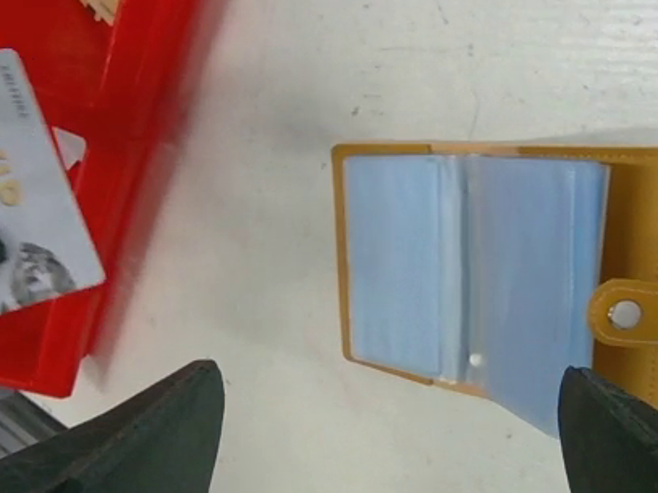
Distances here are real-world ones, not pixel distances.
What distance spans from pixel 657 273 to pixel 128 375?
0.406 meters

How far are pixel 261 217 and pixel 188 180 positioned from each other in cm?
6.9

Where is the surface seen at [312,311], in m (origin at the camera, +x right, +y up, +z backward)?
(-0.007, -0.034, -0.364)

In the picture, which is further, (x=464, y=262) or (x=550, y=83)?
(x=464, y=262)

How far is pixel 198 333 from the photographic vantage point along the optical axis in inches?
17.64

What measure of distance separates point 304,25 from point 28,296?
173 millimetres

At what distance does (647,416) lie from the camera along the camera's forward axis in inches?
4.04

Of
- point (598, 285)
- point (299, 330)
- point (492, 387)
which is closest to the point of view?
point (598, 285)

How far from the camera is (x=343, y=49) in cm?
32.2

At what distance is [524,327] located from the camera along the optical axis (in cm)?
24.7

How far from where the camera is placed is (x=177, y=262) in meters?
0.454

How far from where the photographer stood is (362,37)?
31.2cm

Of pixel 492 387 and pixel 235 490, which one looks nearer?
pixel 492 387

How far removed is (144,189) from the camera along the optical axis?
1.536ft

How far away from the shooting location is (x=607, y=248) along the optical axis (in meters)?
0.238

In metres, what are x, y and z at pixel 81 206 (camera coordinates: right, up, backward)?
(-0.145, 0.023, -0.436)

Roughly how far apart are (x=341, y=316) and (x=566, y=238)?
0.146 metres

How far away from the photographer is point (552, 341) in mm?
232

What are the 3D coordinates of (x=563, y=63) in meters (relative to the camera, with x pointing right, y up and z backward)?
(0.083, 0.065, -0.245)

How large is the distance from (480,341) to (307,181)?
124mm

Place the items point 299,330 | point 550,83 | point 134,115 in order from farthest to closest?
point 134,115 > point 299,330 > point 550,83

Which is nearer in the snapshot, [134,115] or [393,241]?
[393,241]

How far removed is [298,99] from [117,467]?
0.273 meters
